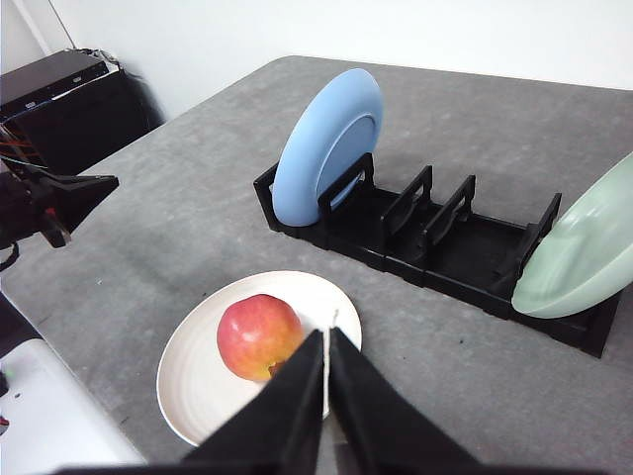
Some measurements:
[INFO] dist the surface at (381, 295) to the surface at (136, 47) (cm): 150.2
[INFO] the surface at (203, 94) camera depth (cm): 148.1
[INFO] camera-to-surface at (82, 26) distance (cm): 176.3
[INFO] the surface at (136, 47) depth beyond the surface at (381, 295) (cm): 109.8
[INFO] the surface at (343, 351) range from camera (cm): 10.7
[INFO] viewer distance to the surface at (565, 135) (cm): 62.4
